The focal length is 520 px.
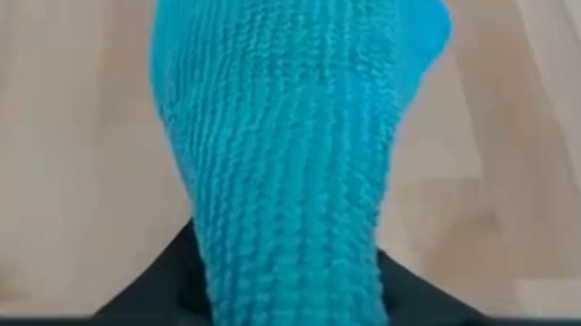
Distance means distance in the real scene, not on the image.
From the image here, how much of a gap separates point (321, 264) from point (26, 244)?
176 mm

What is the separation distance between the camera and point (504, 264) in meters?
0.251

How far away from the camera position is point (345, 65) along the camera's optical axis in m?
0.087

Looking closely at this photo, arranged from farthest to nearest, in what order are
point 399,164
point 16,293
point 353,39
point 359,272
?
point 399,164
point 16,293
point 353,39
point 359,272

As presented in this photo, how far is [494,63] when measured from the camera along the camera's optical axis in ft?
0.974

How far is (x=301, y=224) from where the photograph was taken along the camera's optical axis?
0.244 ft

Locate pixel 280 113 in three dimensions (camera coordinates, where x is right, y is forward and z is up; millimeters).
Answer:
(-2, 82, 8)

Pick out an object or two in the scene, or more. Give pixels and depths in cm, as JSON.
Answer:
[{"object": "rolled teal towel", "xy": [293, 275], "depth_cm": 7.2}]

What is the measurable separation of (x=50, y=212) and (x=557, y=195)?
235mm

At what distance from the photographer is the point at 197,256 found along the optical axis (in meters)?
0.074

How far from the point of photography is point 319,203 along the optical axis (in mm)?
76

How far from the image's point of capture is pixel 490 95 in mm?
287

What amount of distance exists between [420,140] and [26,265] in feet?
0.621

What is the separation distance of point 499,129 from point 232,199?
9.10 inches

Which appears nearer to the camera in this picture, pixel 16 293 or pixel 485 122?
pixel 16 293

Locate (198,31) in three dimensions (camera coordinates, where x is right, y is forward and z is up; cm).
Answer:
(-1.7, 9.6, 2.5)

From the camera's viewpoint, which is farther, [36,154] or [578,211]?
[578,211]

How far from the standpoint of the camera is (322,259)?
73 mm
